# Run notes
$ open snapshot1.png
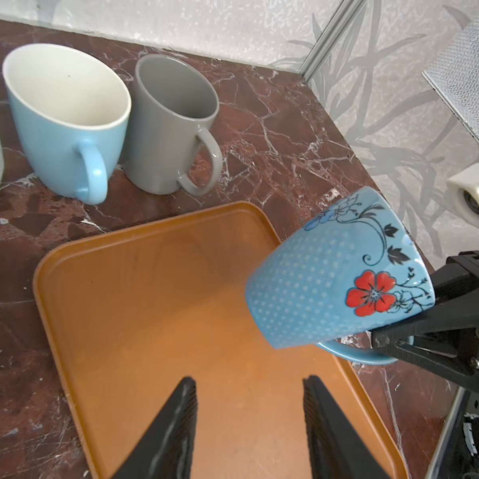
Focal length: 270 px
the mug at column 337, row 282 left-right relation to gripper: right
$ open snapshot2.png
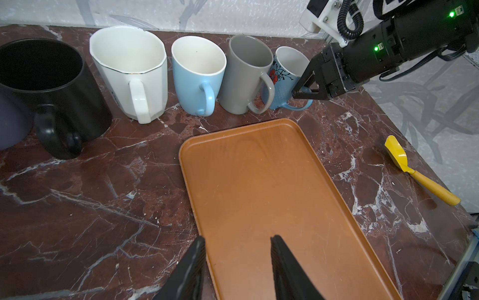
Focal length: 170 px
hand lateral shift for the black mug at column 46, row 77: left by 26 cm
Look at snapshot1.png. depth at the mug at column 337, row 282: 15 cm
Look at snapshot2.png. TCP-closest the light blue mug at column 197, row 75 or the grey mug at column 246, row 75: the light blue mug
